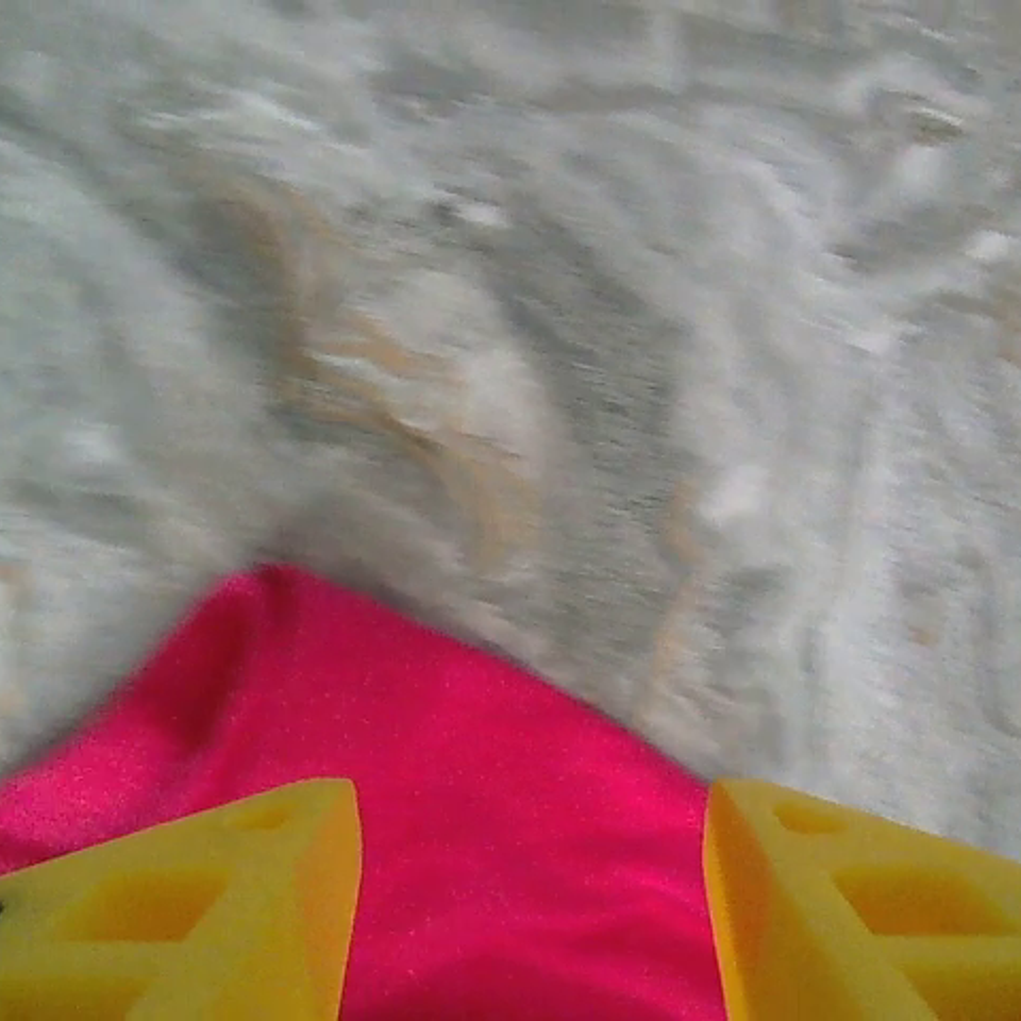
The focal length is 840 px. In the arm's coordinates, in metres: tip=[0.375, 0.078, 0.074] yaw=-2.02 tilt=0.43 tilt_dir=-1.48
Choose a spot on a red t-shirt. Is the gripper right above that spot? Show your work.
Red t-shirt: pixel (466, 851)
Going straight down, the gripper lands at: (409, 642)
Gap right in the image ~ 0.010 m
Gap up in the image ~ -0.045 m
Image right, in the arm's axes = (cos(yaw), sin(yaw)) = (cos(-2.02), sin(-2.02)) = (-0.434, -0.901)
Image up, in the arm's axes = (-sin(yaw), cos(yaw)) = (0.901, -0.434)
Move = gap right * image right + gap up * image up = 0.010 * (-0.434, -0.901) + (-0.045) * (0.901, -0.434) = (-0.045, 0.011) m
Target = tip + move = (0.375, 0.078) + (-0.045, 0.011) = (0.330, 0.089) m
Length of the move = sqrt((-0.045)**2 + 0.011**2) = 0.046 m
Lined up (within 0.02 m)? 0.046 >= 0.02, so no
